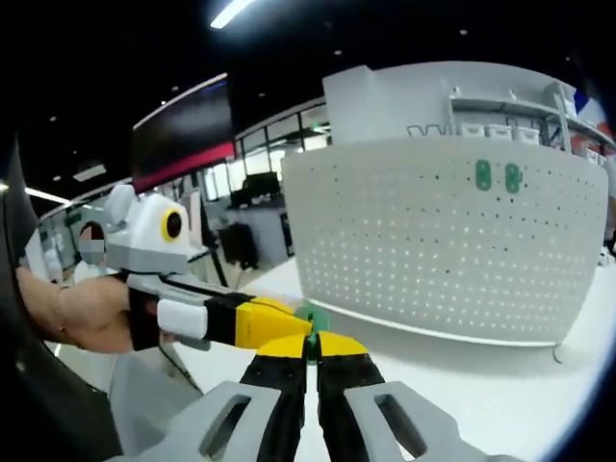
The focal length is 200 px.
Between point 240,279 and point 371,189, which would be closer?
point 371,189

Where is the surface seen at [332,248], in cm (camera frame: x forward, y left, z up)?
(42.6, -4.4, -2.3)

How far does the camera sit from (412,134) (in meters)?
2.18

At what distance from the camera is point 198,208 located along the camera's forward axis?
2.347 ft

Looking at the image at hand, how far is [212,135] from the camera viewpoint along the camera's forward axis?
582mm

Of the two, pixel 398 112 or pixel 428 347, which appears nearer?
pixel 428 347

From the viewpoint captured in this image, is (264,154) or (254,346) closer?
(254,346)

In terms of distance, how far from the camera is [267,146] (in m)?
4.41

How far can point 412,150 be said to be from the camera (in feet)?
0.87

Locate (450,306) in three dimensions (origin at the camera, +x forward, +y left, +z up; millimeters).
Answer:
(298, -257, -127)

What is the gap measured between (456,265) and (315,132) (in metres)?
3.91

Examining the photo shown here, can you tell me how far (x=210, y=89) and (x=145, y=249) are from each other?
730 mm

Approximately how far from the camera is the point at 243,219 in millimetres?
2764

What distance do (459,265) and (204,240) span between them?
0.95 m

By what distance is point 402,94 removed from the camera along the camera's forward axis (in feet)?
6.64

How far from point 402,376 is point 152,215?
0.41 metres

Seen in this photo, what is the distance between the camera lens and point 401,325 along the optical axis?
0.38 metres
